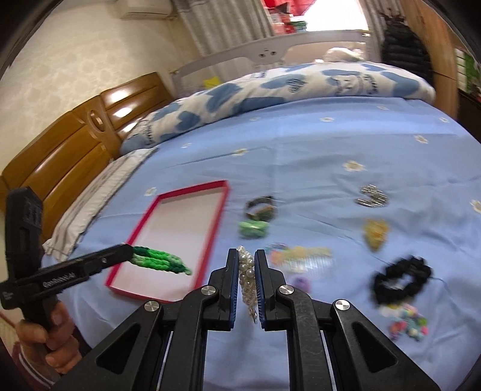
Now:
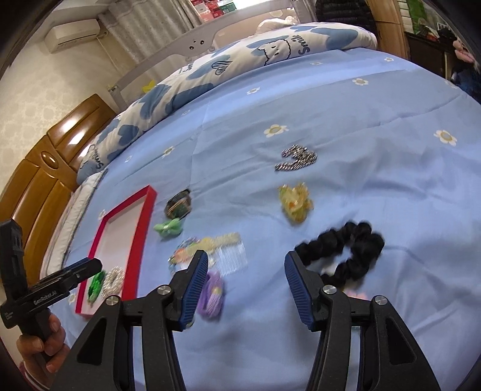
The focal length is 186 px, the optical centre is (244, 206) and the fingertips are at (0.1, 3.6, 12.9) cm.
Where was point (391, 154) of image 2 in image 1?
[440, 213]
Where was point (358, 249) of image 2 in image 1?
[418, 275]
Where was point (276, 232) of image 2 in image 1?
[359, 253]
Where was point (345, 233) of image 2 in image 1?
[409, 263]
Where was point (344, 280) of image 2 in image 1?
[405, 294]
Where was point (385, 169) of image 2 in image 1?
[435, 223]
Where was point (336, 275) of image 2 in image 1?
[404, 290]
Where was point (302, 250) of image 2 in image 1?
[382, 271]
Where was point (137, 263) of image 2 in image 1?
[209, 253]
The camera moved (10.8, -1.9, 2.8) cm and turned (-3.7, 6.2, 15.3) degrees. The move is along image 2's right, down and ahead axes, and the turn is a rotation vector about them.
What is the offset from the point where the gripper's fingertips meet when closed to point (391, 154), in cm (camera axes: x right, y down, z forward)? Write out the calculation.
Match in image 1: (440, 213)
Lens distortion: too large to triangulate
Estimated depth ~ 18.0 cm
Right of the camera ~ 19.4 cm
Down from the camera ~ -6.8 cm
From the fingertips = (right, down, depth) - fingertips = (19.4, -6.8, 18.0) - (0.1, 3.6, 12.9) = (19.3, -10.4, 5.1) cm
Would closing now pinch that exact spot? no
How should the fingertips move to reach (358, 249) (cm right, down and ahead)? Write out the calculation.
Match in image 1: (418, 275)
Lens distortion: too large to triangulate
Estimated depth ~ 12.6 cm
Right of the camera ~ 9.1 cm
Down from the camera ~ 3.5 cm
From the fingertips = (right, down, depth) - fingertips = (9.1, 3.5, 12.6) - (0.1, 3.6, 12.9) = (9.0, -0.1, -0.3) cm
Would closing now pinch that exact spot? no
